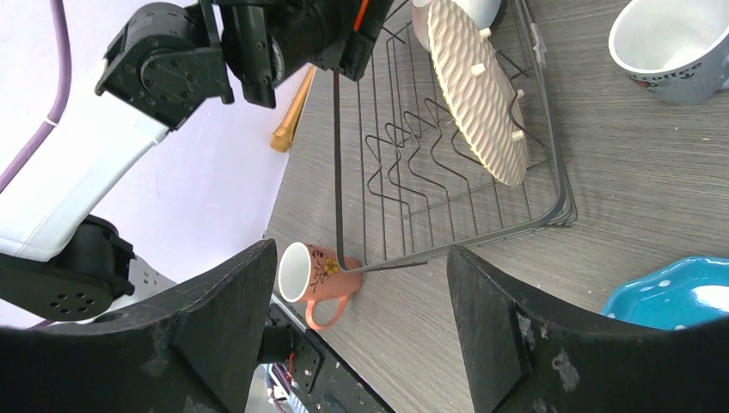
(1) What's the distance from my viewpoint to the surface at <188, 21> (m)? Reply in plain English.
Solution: The surface at <188, 21> lies at roughly 0.26 m from the camera.
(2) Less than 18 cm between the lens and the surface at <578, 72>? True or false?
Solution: False
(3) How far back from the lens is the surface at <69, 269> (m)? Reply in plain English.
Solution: From the viewpoint of this photo, the surface at <69, 269> is 0.34 m away.
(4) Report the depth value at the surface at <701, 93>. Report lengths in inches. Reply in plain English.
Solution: The camera is separated from the surface at <701, 93> by 11 in.
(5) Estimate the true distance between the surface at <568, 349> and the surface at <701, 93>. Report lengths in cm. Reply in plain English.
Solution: The segment joining the surface at <568, 349> and the surface at <701, 93> has a length of 32 cm.
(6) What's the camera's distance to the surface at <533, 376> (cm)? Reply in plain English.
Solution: The surface at <533, 376> appears at a camera distance of 7 cm.
